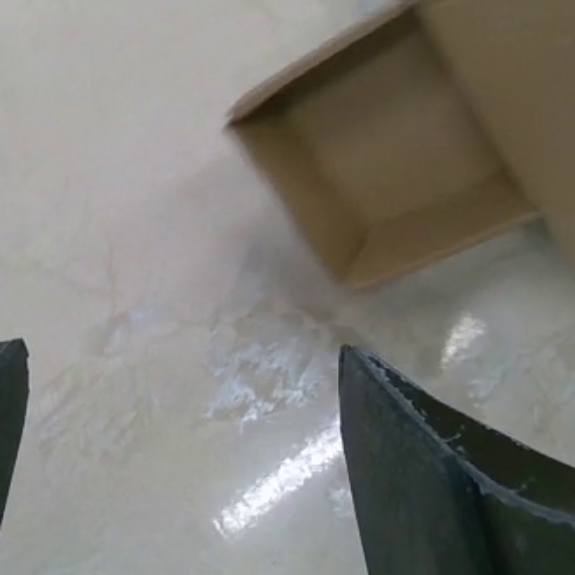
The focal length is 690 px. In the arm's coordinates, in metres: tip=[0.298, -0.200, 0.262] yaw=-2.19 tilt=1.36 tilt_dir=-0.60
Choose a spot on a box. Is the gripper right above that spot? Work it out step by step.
Box: pixel (560, 78)
Going straight down, the gripper lands at: (250, 524)
Offset right in the picture ≈ 0.117 m
Offset up in the picture ≈ 0.106 m
Picture right, in the arm's axes = (cos(yaw), sin(yaw)) = (cos(-2.19), sin(-2.19)) = (-0.580, -0.814)
Picture up, in the arm's axes = (-sin(yaw), cos(yaw)) = (0.814, -0.580)
Move = offset right × picture right + offset up × picture up = 0.117 × (-0.580, -0.814) + 0.106 × (0.814, -0.580) = (0.018, -0.157) m
Target = tip + move = (0.298, -0.200) + (0.018, -0.157) = (0.316, -0.357) m
Length of the move = √(0.018² + (-0.157)²) = 0.158 m
Lined up (within 0.02 m)? 0.158 ≥ 0.02, so no
